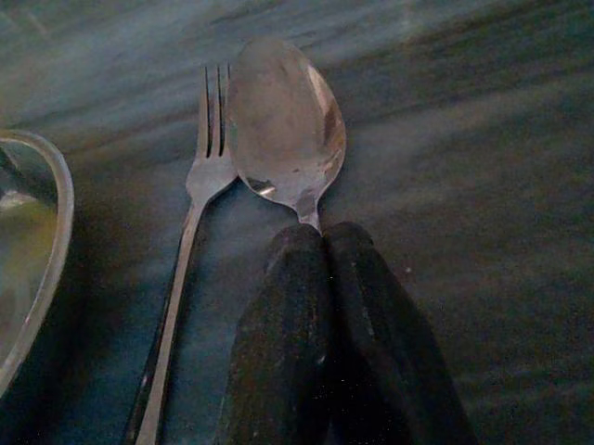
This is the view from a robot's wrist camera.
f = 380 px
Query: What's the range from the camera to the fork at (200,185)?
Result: 12.6 cm
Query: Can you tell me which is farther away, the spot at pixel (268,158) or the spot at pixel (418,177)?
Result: The spot at pixel (268,158)
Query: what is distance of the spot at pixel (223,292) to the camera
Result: 10.7 cm
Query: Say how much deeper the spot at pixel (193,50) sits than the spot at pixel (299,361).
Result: 12.3 cm
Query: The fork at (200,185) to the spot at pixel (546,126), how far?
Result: 10.7 cm
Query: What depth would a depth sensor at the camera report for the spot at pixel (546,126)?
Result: 10.7 cm
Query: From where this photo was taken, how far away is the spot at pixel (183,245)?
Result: 11.4 cm
